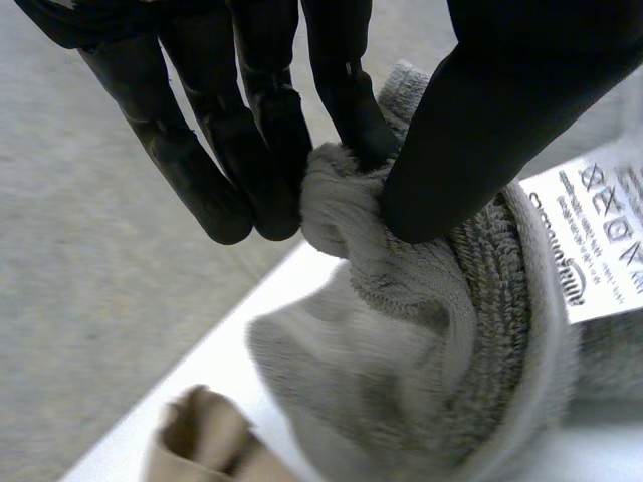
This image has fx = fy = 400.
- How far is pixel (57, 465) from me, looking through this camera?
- approximately 464 millimetres
